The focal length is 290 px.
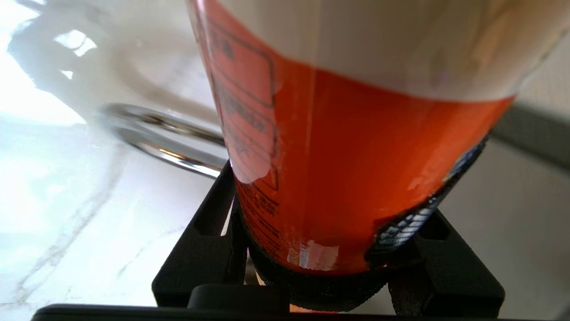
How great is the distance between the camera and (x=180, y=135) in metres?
0.321

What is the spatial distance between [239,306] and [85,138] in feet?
1.427

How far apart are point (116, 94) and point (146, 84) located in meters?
0.041

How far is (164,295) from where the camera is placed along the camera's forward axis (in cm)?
6.3

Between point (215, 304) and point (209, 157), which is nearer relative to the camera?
point (215, 304)

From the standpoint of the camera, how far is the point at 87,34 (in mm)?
348

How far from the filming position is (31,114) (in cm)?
35.6

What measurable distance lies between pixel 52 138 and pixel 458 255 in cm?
46.8

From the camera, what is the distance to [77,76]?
1.192 feet

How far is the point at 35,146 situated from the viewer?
372mm

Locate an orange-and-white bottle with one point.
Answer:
[356, 156]

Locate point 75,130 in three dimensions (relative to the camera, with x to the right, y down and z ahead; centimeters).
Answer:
(-28.3, -4.6, 38.9)

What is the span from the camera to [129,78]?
1.292 ft

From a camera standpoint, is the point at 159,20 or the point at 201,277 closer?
the point at 201,277

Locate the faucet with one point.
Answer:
(165, 142)

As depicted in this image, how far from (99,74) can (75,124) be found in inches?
3.00

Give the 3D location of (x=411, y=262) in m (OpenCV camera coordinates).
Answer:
(0.031, 0.024, 0.071)

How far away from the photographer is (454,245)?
74mm

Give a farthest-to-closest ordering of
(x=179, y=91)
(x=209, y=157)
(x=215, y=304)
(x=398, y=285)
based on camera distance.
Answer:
(x=179, y=91), (x=209, y=157), (x=398, y=285), (x=215, y=304)
